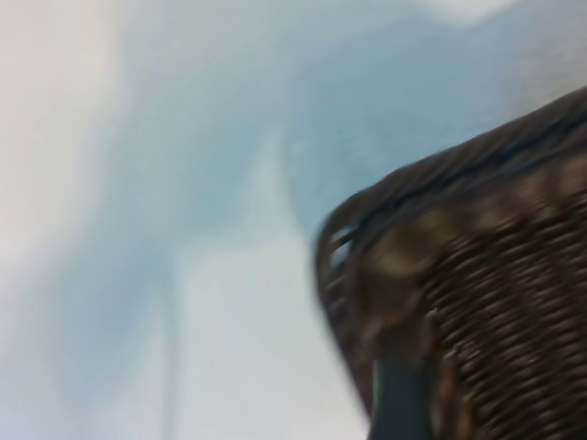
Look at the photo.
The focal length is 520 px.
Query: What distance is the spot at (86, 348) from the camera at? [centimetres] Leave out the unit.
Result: 29.1
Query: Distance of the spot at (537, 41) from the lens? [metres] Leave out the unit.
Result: 0.247
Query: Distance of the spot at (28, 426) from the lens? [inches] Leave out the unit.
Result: 11.9
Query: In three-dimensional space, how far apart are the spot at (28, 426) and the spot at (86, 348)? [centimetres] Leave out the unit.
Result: 6.0
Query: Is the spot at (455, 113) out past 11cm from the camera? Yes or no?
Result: yes
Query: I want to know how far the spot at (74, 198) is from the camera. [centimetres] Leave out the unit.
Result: 28.4
